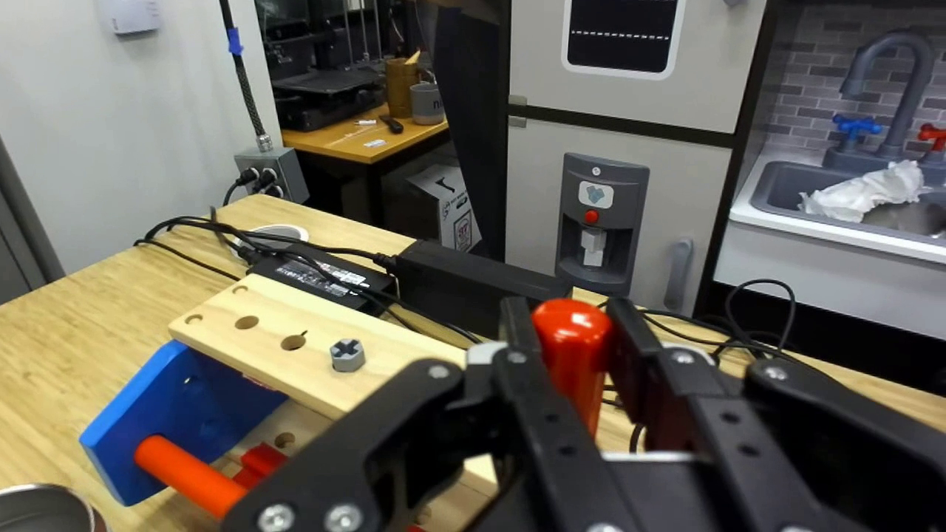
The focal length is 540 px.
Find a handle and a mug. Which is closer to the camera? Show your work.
Handle: at (681, 250), depth: about 64.5 cm
Mug: at (425, 91), depth: about 134.1 cm
Depths: 64.5 < 134.1
Answer: handle
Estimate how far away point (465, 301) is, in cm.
50.8
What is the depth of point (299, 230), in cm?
68.5
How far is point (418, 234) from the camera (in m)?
2.024
